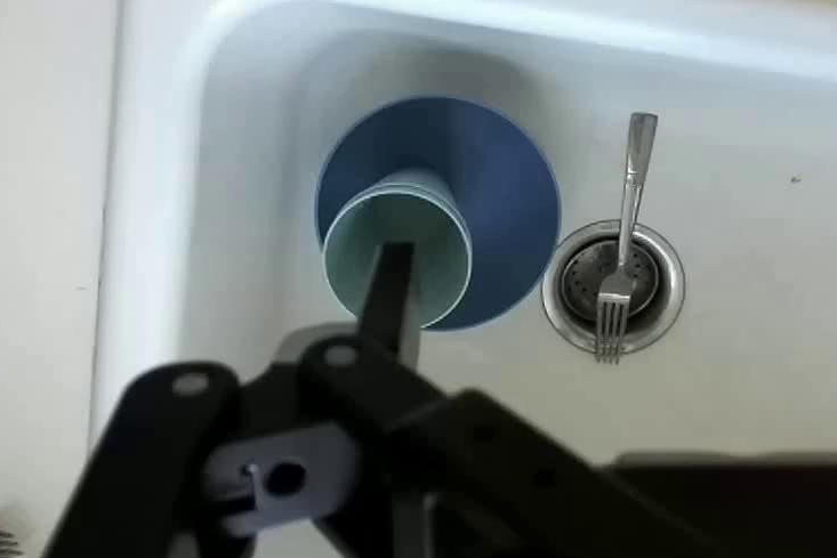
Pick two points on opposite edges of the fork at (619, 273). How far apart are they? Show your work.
Physical size ≈ 20.7 cm
Edges: (603, 362), (649, 113)
Size in pixels = √((649 - 603)² + (362 - 113)²) = 253 px
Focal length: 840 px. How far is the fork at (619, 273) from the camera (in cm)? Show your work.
Distance from the camera = focal length × physical size / size in pixels = 840 × 20.7 / 253 = 68.7 cm
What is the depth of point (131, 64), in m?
0.43
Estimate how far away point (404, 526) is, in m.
0.10
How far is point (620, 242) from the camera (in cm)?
66.0
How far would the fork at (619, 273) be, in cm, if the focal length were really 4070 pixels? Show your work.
Distance from the camera = focal length × physical size / size in pixels = 4070 × 20.7 / 253 = 333.0 cm
